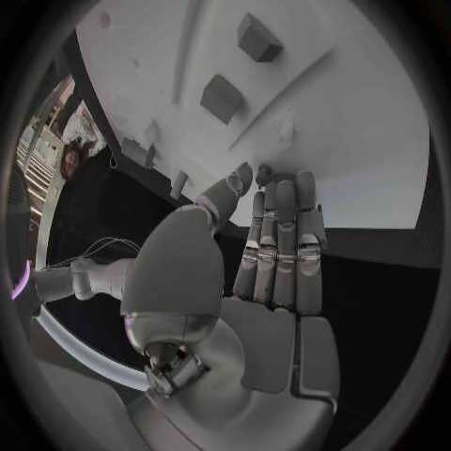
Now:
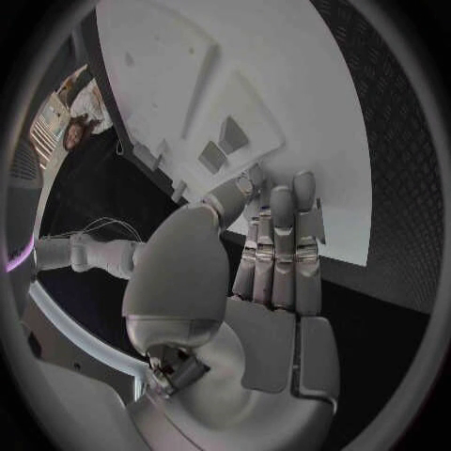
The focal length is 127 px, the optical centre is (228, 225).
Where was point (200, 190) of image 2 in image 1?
[205, 179]
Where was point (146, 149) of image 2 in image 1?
[135, 144]
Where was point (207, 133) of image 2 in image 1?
[212, 71]
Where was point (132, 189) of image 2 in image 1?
[131, 203]
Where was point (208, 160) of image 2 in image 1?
[218, 100]
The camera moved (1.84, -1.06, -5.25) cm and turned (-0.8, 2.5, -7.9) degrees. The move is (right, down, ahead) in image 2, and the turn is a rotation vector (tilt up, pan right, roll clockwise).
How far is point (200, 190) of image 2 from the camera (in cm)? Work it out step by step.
In image 1: (205, 179)
Lens distortion: too large to triangulate
Depth by eye ≈ 23.8 cm
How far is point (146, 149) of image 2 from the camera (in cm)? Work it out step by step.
In image 1: (135, 144)
Lens distortion: too large to triangulate
Depth by eye ≈ 20.9 cm
